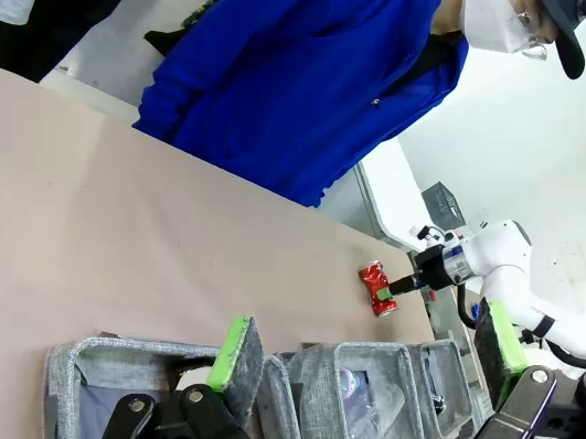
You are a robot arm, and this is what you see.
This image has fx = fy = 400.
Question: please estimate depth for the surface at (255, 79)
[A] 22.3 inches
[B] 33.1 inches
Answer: [A]

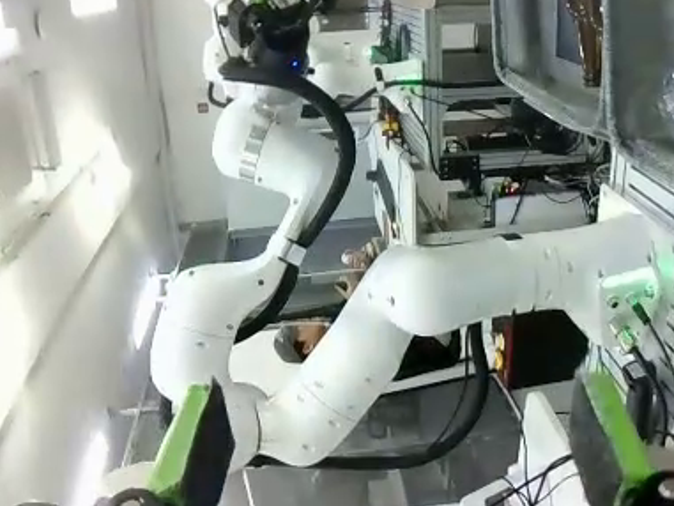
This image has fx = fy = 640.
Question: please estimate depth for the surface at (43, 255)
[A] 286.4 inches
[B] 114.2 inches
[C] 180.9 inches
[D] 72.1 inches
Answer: [B]

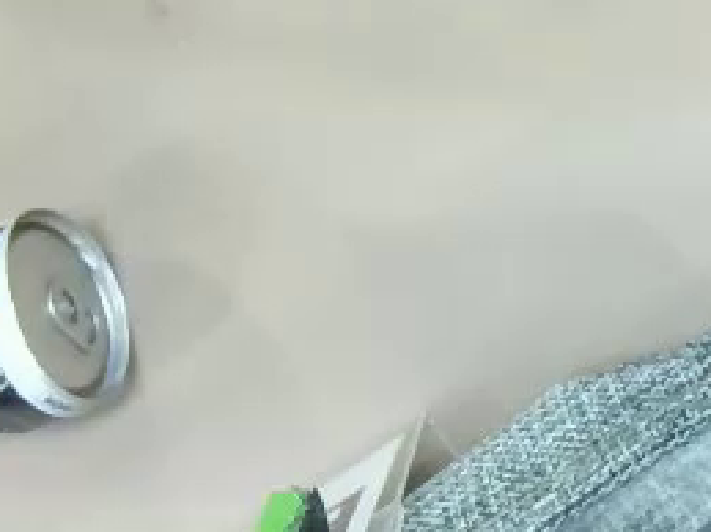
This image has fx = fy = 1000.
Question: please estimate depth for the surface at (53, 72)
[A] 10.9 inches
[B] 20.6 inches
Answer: [A]

